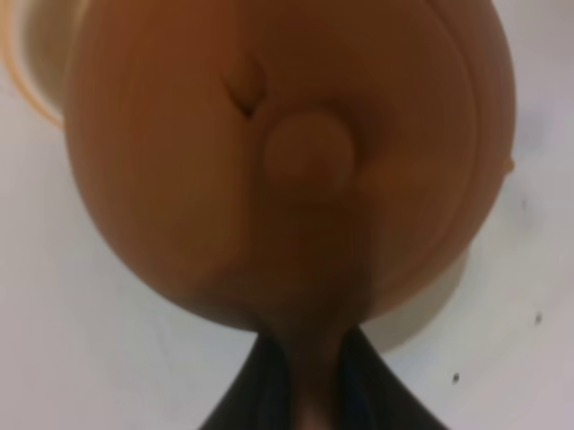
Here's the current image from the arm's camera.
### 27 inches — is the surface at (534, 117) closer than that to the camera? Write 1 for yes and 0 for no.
1

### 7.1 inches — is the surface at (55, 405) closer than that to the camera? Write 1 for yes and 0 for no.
0

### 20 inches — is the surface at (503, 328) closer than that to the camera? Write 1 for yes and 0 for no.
1

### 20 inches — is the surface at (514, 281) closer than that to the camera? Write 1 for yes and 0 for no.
1

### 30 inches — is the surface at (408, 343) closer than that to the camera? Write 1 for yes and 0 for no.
1

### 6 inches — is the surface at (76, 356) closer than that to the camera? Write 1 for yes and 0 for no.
0

